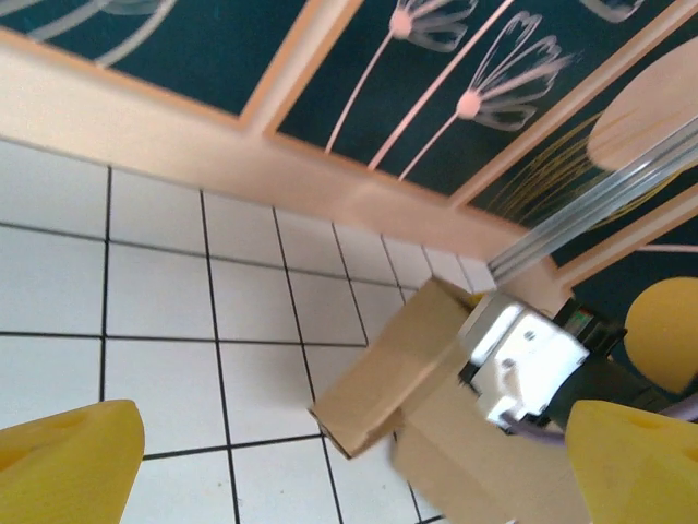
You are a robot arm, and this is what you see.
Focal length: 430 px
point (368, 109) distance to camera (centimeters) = 48
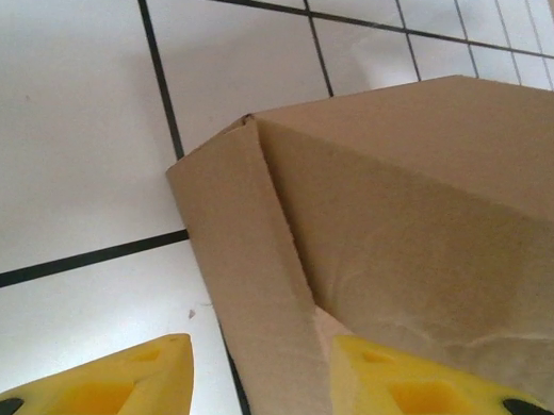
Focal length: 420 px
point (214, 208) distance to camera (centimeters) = 13
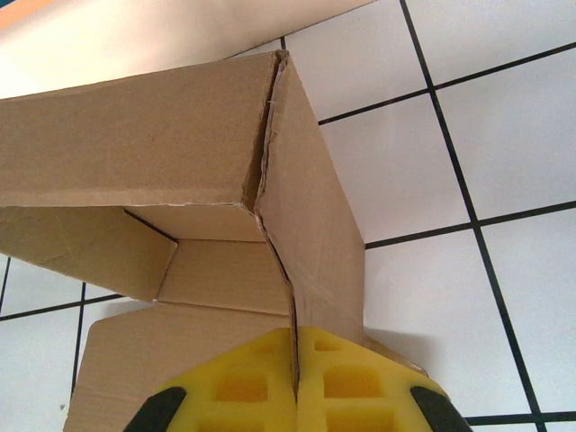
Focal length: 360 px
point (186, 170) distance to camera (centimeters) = 9
